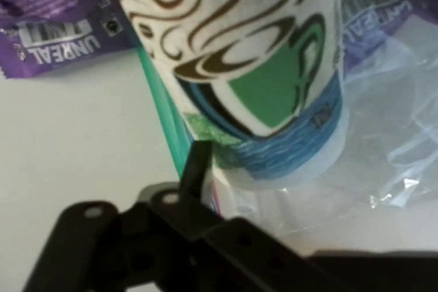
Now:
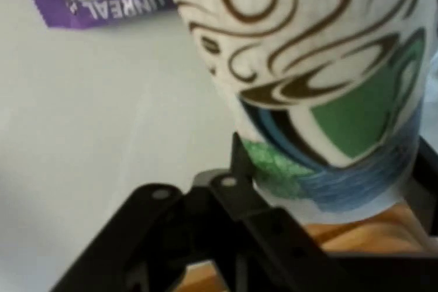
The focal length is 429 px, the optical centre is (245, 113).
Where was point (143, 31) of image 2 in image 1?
[89, 76]
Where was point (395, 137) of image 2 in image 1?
moved
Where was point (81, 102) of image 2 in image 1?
[39, 146]
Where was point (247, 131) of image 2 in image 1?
moved
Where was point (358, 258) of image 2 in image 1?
on the gripper
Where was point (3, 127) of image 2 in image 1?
out of view
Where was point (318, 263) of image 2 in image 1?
on the gripper
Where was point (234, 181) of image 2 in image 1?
on the gripper
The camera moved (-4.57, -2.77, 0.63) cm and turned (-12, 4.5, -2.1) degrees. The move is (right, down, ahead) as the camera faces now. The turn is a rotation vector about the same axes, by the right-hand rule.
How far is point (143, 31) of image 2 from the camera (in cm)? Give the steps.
In image 1: (89, 76)
Lens distortion: small
Without the rotation = (89, 76) rotated by (12, -4.5, 2.1) degrees = (45, -27)
Shift in x = 45 − 143 = -98 px
Pixels from centre = 45 − 245 = -200 px
Depth = (focal length × move right − pixels from centre × move ahead) ÷ shift = (429 × (-4.57) − (-200) × 0.63) ÷ (-98) = (-1960.53 − (-126)) ÷ (-98) = -1834.53 ÷ (-98) = 18.7 cm
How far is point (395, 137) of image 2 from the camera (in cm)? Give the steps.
In image 1: it moved, so can't triangulate
Depth ≈ 11.5 cm
